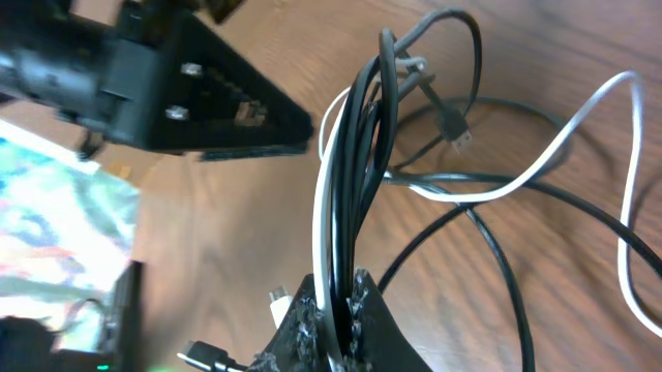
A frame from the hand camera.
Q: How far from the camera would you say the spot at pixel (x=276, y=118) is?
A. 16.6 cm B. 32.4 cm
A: A.
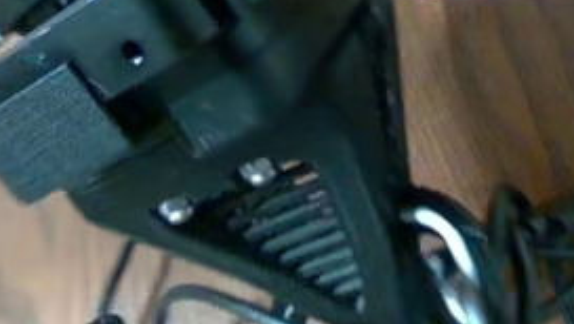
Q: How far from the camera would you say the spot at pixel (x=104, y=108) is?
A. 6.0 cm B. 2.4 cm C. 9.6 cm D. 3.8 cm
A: C.
